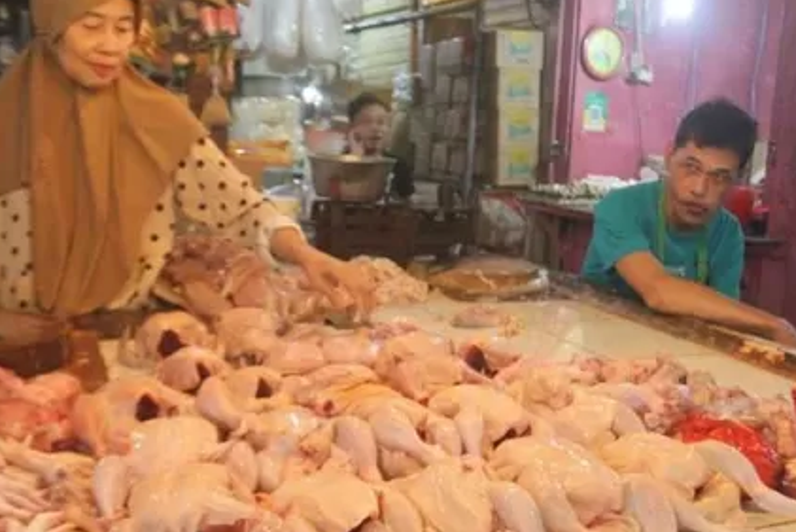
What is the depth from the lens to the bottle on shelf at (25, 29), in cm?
479.7
